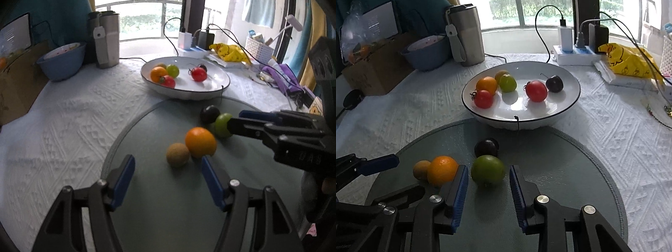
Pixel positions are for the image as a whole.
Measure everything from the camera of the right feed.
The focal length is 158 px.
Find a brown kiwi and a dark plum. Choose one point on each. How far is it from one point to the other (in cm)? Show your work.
Brown kiwi: at (421, 170), depth ≈ 16.1 cm
Dark plum: at (487, 147), depth ≈ 16.1 cm
Offset across the image ≈ 7.9 cm
Depth offset = 16.1 − 16.1 = 0.0 cm
Total distance = √(offset across the image² + depth offset²) = √(7.9² + 0.0²) = 7.9 cm
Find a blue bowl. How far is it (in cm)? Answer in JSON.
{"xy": [427, 54], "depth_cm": 37.6}
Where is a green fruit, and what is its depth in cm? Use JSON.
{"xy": [487, 172], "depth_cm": 14.1}
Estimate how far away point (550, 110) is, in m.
0.205
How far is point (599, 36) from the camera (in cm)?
23.9
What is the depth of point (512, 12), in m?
1.467
